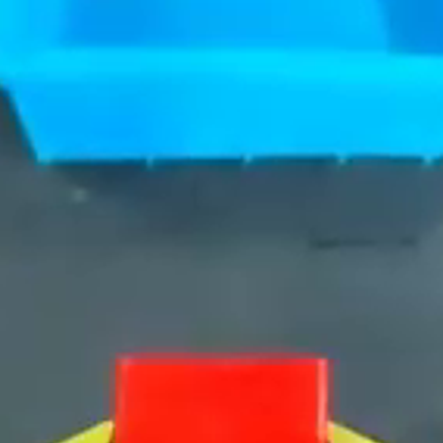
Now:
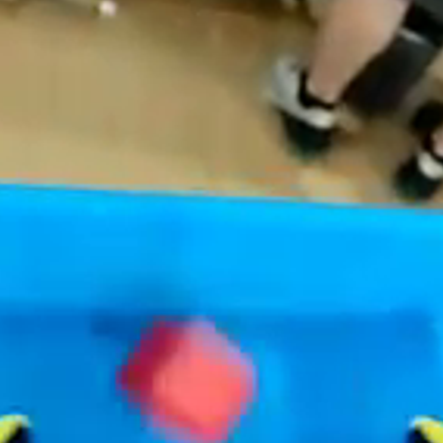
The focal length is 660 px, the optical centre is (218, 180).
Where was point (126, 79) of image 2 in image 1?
out of view
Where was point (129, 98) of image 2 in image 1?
out of view
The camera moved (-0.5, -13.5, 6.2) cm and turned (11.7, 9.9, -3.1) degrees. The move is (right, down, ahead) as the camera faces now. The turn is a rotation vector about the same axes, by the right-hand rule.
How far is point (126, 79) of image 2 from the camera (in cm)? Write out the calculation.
Match in image 1: out of view, so can't triangulate
Depth ≈ 128.2 cm
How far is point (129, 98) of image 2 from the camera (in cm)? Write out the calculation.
Match in image 1: out of view, so can't triangulate
Depth ≈ 125.8 cm
